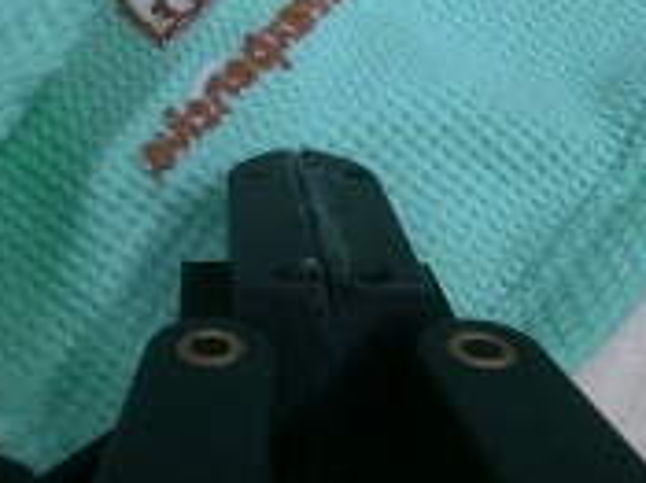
Determine the additional camera distance of point (400, 112) over point (300, 226). Measure in centimetres. Answer: by 3.4 cm
Find the depth of point (108, 403). Measure in centimetres. Answer: Approximately 8.9 cm.
Give me the depth of point (422, 189). Measure in centimetres. Answer: 11.4 cm or so.
which is deeper point (489, 153) or point (345, 422) Answer: Point (489, 153) is further.
Give the depth of point (304, 186) relative to the camera. Measure in centimetres. Answer: Estimated at 9.2 cm.
What distance separates point (300, 226) from point (345, 422)? Measure in centimetres. Answer: About 2.0 cm apart.
